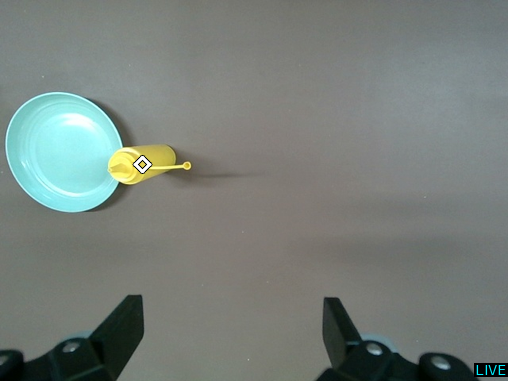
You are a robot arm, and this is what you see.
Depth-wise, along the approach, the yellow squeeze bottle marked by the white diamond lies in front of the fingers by 9.4 inches.
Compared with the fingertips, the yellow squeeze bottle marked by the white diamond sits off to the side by 5.2 inches left.
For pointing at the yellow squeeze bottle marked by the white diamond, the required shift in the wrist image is up.
